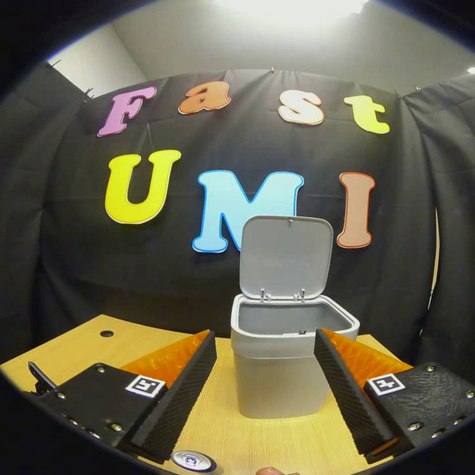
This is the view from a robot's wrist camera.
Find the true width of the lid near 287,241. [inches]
About 7.6 inches.
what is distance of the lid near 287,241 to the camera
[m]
About 0.427 meters.
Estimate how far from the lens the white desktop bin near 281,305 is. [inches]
About 17.5 inches.
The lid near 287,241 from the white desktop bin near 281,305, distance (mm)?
About 161 millimeters.
